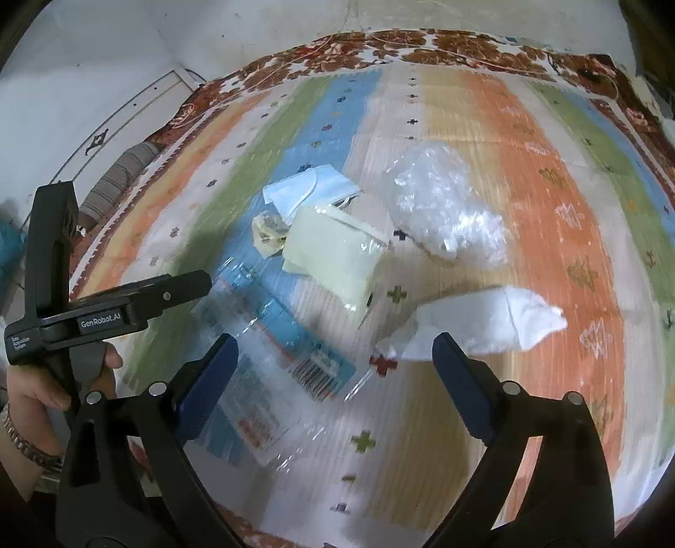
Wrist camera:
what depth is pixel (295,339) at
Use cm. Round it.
Close to 20 centimetres.

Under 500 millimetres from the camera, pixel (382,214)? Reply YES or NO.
YES.

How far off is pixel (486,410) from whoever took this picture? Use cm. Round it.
Its depth is about 6 centimetres.

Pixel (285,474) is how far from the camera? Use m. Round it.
It's 0.14 metres away.

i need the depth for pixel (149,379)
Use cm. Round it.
Its depth is about 21 centimetres.

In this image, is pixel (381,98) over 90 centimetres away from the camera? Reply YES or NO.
NO.

